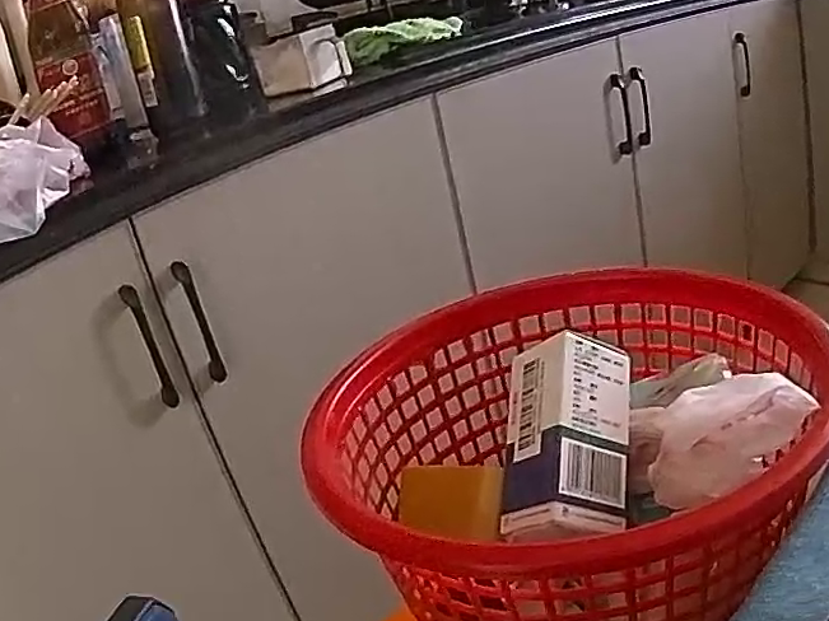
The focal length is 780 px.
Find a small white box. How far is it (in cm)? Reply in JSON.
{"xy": [568, 397], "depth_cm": 29.0}
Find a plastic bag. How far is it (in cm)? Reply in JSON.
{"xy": [723, 432], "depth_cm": 24.5}
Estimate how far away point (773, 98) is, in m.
1.522
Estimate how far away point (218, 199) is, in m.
0.697
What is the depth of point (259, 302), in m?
0.759
